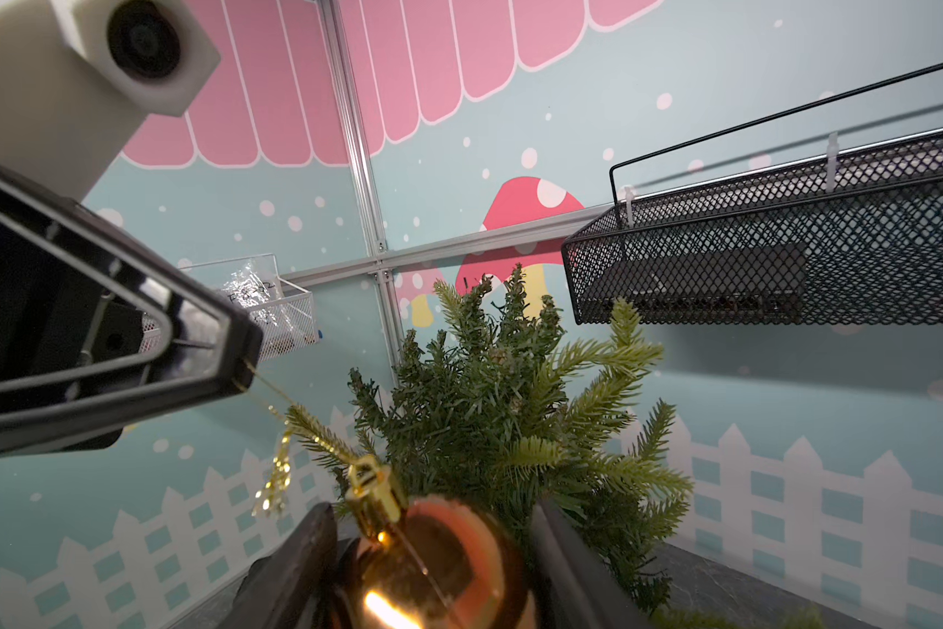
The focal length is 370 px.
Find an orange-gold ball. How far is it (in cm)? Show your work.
Position in the image: (431, 597)
Edges: (340, 578), (526, 578)
Size in pixels = 526 - 340 = 186 px
True size: about 4.2 cm
Depth = focal length * true size / size in pixels = 370 * 4.2 / 186 = 8.4 cm
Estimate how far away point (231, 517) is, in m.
0.662
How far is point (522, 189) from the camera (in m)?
0.585
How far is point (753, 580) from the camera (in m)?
0.433
